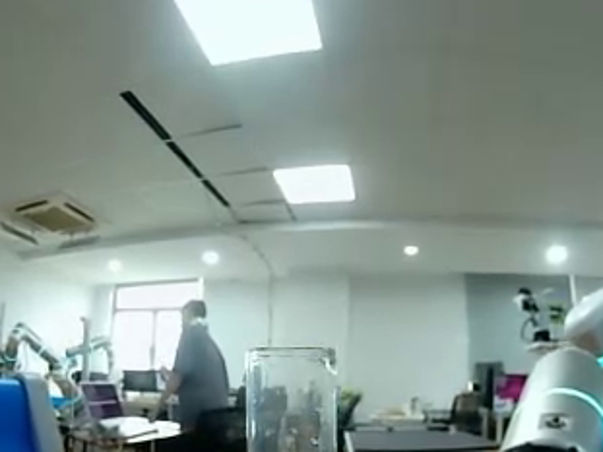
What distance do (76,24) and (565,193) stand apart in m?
3.81

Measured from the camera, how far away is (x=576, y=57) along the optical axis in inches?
70.50

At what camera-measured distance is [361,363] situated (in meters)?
4.89

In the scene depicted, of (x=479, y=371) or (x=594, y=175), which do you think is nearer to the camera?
(x=594, y=175)

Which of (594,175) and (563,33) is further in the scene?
(594,175)

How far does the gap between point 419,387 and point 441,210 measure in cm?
230.1

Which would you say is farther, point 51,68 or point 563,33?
point 51,68

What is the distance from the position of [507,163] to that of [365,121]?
47.66 inches

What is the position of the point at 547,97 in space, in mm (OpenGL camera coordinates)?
(1500, 895, -2171)

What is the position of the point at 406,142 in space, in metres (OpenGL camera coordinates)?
(0.734, 0.619, -2.853)

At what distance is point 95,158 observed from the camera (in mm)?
2889

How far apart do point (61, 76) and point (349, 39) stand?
1610 millimetres

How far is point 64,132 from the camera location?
2.53 m

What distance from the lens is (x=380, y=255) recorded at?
4753 millimetres

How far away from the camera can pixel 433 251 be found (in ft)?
15.00

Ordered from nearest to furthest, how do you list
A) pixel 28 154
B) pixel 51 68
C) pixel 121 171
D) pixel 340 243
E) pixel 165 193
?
1. pixel 51 68
2. pixel 28 154
3. pixel 121 171
4. pixel 165 193
5. pixel 340 243

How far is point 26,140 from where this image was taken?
2.52m

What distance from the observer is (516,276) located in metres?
5.14

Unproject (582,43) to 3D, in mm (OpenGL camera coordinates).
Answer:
(1464, 1096, -1686)

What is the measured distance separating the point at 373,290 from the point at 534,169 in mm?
2847

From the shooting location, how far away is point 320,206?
12.712 feet

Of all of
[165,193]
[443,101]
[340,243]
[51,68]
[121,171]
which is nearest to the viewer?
[51,68]

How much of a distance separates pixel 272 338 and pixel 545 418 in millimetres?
5162
